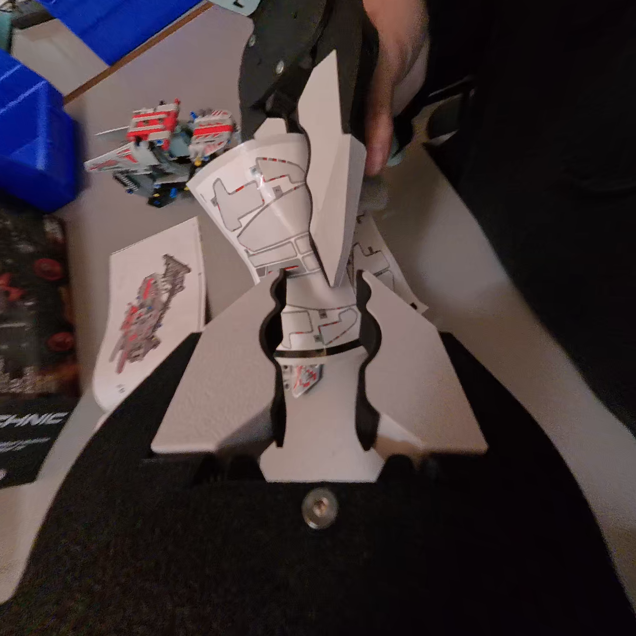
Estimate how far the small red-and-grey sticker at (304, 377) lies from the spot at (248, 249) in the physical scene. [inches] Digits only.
5.4
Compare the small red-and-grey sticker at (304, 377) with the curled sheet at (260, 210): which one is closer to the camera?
curled sheet
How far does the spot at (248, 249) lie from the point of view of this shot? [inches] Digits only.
5.4
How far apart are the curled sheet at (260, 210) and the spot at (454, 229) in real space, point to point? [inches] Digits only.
7.6
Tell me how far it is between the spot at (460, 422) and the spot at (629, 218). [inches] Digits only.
5.4
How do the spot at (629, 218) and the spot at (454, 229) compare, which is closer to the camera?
spot at (629, 218)
